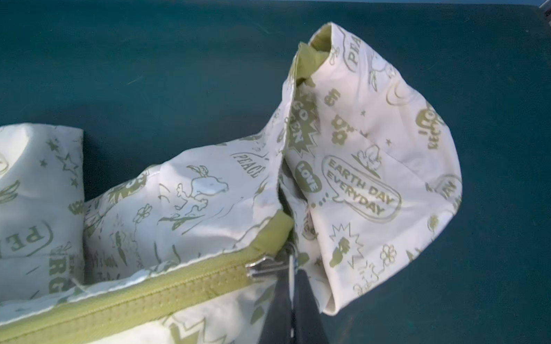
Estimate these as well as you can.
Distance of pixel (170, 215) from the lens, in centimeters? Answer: around 18.4 centimeters
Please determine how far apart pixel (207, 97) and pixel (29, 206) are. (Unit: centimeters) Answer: around 18.2 centimeters
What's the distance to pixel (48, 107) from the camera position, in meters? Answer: around 0.302 meters
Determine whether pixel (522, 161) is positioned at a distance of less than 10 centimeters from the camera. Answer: no
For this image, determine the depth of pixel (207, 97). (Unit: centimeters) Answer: around 29.2 centimeters
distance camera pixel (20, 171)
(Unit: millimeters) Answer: around 200 millimeters
